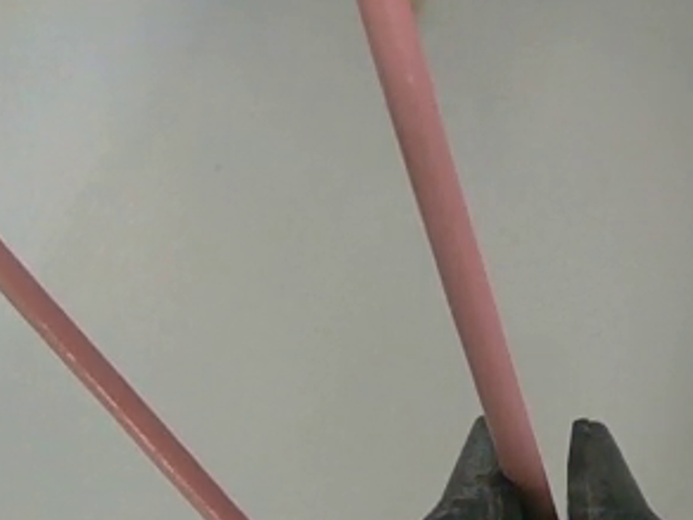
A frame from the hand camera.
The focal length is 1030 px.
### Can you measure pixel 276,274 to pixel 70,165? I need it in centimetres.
11.9 cm

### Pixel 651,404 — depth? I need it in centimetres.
49.3 cm

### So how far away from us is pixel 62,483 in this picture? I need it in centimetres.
50.2 cm

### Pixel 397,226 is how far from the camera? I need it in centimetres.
53.5 cm

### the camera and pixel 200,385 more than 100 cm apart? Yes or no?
no

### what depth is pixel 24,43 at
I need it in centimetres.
58.4 cm

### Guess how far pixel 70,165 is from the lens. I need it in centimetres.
55.8 cm

